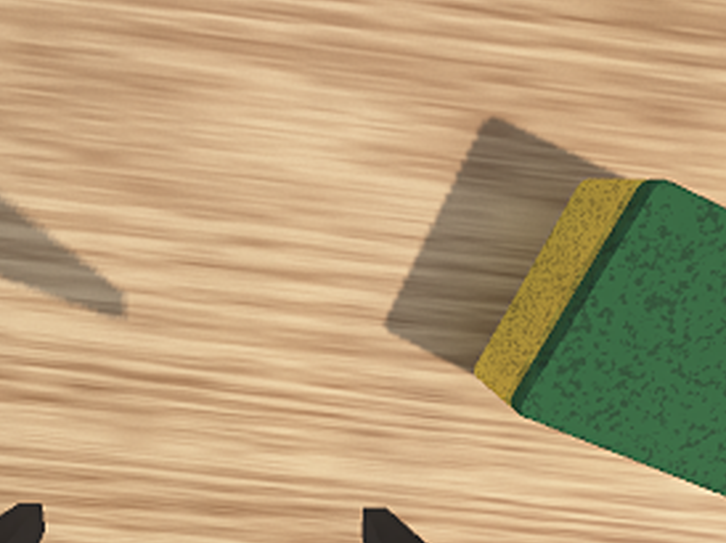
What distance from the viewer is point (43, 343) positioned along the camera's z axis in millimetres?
164

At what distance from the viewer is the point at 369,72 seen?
0.17 m

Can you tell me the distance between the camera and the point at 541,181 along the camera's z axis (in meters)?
0.19

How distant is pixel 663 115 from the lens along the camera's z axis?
0.638 ft

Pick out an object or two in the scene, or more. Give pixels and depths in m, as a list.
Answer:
- sponge (711,348): 0.171 m

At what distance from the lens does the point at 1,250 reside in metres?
0.16

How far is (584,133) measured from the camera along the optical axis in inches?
7.49

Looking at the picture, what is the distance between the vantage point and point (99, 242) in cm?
16.4

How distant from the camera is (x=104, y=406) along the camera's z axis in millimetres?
172

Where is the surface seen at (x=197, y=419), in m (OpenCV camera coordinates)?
(-0.060, 0.053, 0.179)
